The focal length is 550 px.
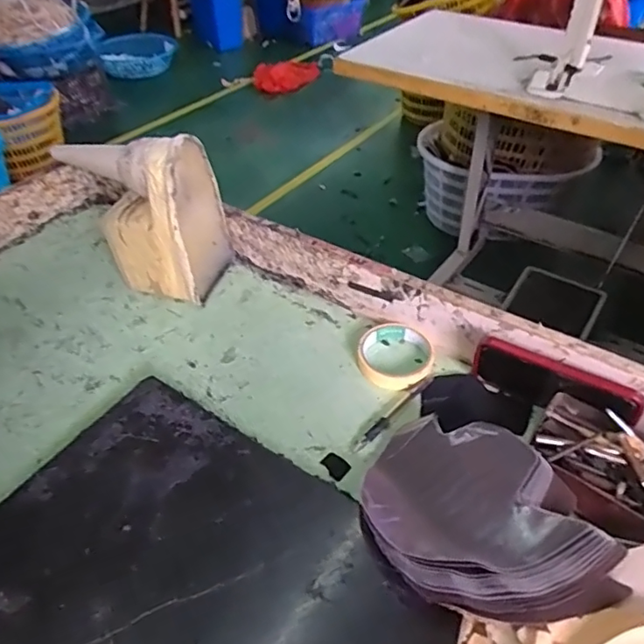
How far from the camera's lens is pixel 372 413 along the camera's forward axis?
60.3 centimetres

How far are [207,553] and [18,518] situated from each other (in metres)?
0.185

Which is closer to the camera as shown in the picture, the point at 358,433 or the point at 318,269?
the point at 358,433

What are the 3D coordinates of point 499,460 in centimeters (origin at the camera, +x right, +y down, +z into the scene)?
(15.9, 12.5, 49.7)

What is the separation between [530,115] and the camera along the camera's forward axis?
127.6 centimetres

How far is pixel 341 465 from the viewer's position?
0.561 metres

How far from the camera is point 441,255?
213.1 cm

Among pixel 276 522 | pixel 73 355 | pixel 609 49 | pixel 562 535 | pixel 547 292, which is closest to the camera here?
pixel 562 535

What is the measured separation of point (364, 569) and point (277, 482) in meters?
0.112

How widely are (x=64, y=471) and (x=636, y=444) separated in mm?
549

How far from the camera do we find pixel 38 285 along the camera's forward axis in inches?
32.37

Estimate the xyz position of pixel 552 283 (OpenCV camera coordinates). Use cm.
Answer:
(78.1, -13.2, 187.4)

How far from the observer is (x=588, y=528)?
1.402 feet

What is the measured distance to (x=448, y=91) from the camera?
4.400 ft

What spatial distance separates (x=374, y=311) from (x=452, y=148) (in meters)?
1.602

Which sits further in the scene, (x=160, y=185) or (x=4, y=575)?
(x=160, y=185)

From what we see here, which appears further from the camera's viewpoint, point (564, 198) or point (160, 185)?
point (564, 198)

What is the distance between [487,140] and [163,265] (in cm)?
136.6

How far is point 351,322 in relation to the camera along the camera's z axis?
71.1 centimetres

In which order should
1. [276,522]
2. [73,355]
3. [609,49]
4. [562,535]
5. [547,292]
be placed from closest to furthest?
1. [562,535]
2. [276,522]
3. [73,355]
4. [609,49]
5. [547,292]

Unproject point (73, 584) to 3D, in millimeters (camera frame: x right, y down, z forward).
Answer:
(-208, 219, 461)

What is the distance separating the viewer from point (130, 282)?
0.767 metres

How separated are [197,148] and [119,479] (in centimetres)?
38.8
